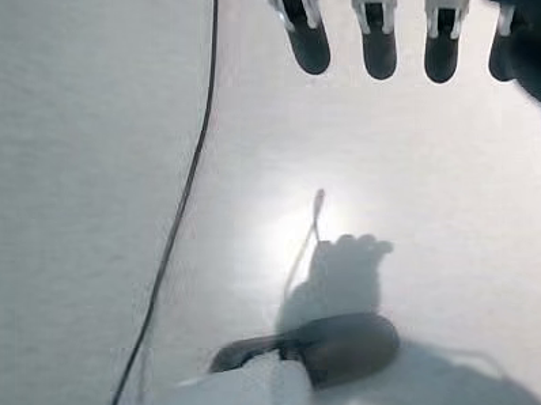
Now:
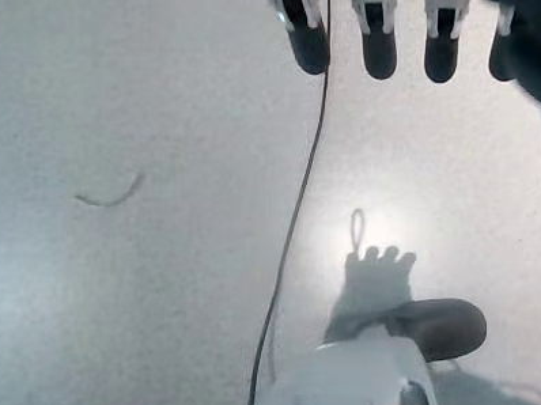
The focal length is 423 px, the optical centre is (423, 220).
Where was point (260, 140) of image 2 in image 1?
[131, 142]
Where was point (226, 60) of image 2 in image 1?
[88, 48]
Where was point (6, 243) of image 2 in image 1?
out of view
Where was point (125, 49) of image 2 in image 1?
out of view
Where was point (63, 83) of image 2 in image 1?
out of view
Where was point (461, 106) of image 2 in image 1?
[370, 102]
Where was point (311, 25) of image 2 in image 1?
on the gripper
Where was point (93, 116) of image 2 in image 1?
out of view
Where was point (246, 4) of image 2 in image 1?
out of view
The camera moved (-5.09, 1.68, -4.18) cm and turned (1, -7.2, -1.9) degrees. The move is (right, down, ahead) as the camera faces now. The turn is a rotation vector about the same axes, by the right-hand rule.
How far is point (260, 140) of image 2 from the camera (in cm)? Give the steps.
In image 1: (131, 142)
Lens distortion: small
With the camera's turn undone = (131, 142) rotated by (-1, 7.2, 1.9) degrees = (207, 147)
Shift in x = 207 − 260 = -53 px
Pixels from centre = 207 − 423 = -216 px
Depth = (focal length × move right − pixels from centre × move ahead) / shift = (423 × (-5.09) − (-216) × (-4.18)) / (-53) = (-2153.07 − 902.88) / (-53) = -3055.95 / (-53) = 57.7 cm
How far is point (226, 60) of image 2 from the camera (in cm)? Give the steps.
In image 1: (88, 48)
Lens distortion: small
With the camera's turn undone = (88, 48) rotated by (-1, 7.2, 1.9) degrees = (174, 61)
Shift in x = 174 − 226 = -52 px
Pixels from centre = 174 − 423 = -249 px
Depth = (focal length × move right − pixels from centre × move ahead) / shift = (423 × (-5.09) − (-249) × (-4.18)) / (-52) = (-2153.07 − 1040.82) / (-52) = -3193.89 / (-52) = 61.4 cm
